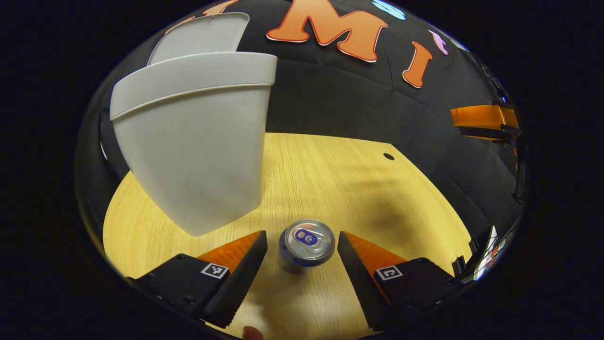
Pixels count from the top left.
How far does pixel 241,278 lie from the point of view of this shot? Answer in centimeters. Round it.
about 7 cm
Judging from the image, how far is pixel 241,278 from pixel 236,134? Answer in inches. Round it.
about 7 in
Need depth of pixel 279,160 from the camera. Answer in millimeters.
about 443 mm
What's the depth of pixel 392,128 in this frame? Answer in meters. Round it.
about 0.62 m
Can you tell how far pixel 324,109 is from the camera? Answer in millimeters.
about 503 mm
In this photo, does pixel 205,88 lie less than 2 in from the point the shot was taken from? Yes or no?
no
